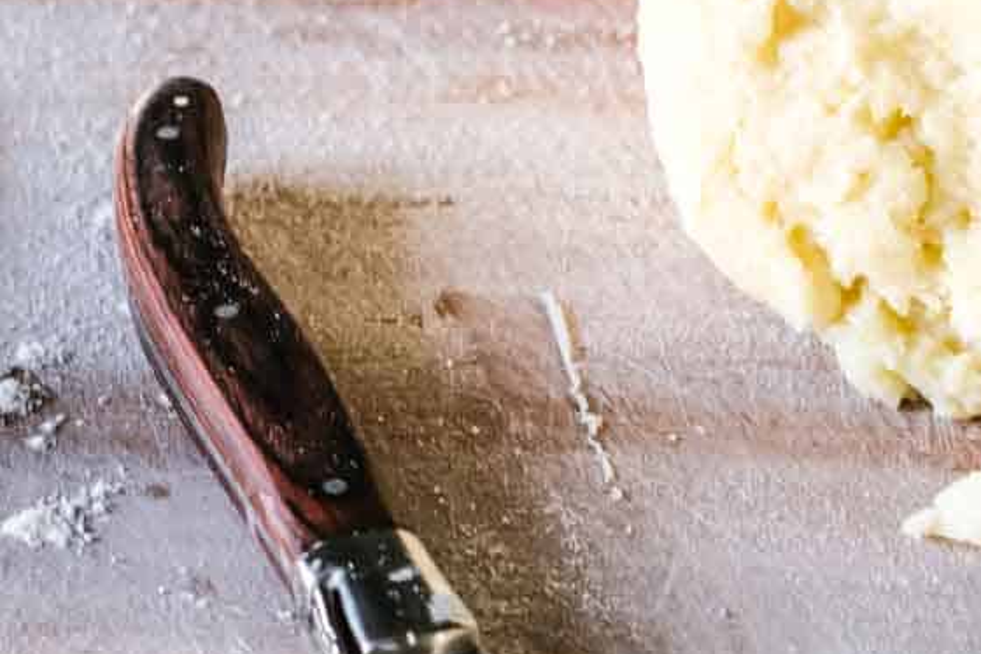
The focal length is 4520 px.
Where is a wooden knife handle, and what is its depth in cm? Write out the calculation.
Location: (232, 335)
Edge pixels: (137, 107), (319, 544)
Size in the image = √((319 − 137)² + (544 − 107)²) = 473 px
Actual size ≈ 5.7 cm
Depth = focal length × actual size / size in the image = 4520 × 5.7 / 473 = 54.5 cm
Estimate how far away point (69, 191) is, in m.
0.605
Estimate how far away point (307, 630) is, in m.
0.528
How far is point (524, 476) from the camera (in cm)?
55.7
